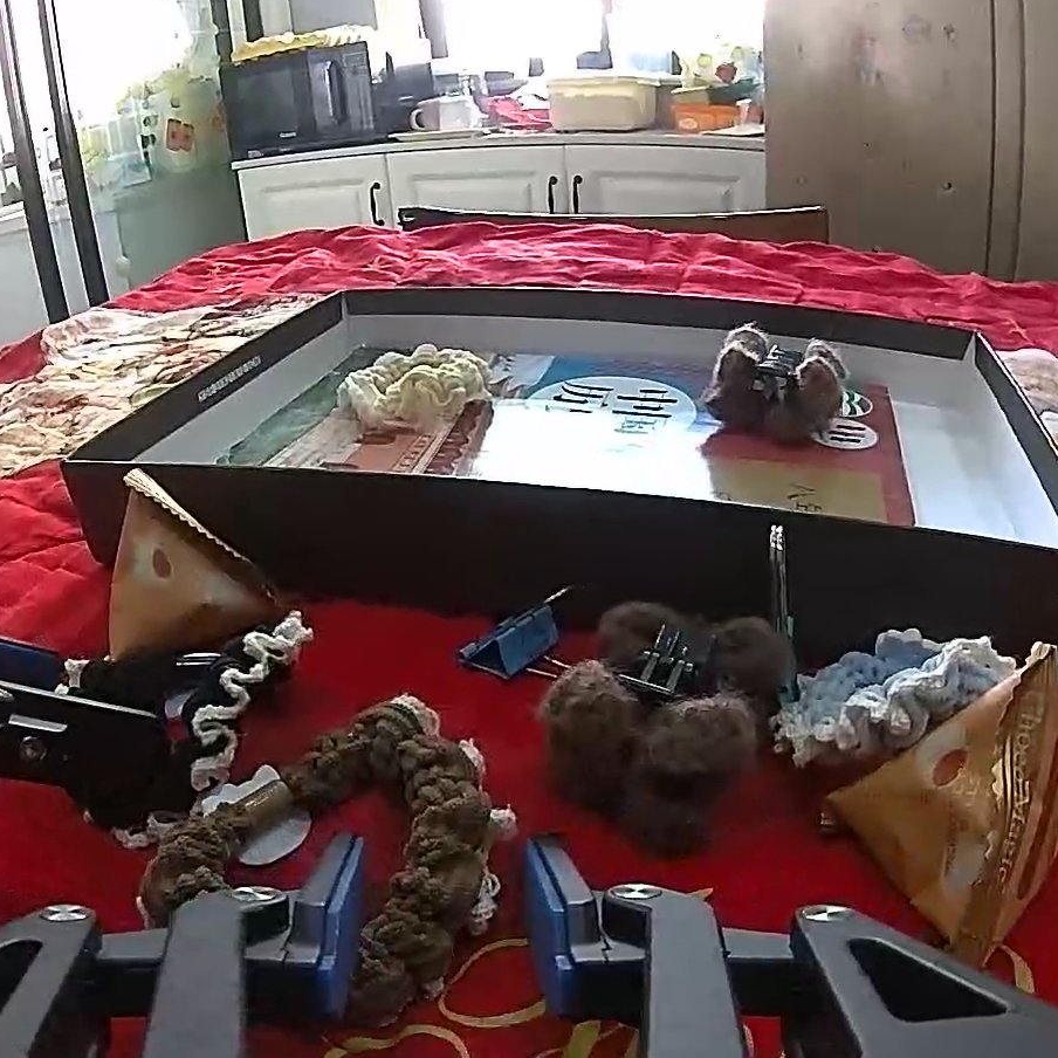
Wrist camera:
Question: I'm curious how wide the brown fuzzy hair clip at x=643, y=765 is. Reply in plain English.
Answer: Roughly 4.0cm.

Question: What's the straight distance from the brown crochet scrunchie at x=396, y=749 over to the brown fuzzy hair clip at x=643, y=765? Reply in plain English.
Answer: Roughly 4.9cm in a straight line.

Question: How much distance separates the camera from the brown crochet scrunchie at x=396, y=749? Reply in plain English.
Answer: 17.4cm from the camera.

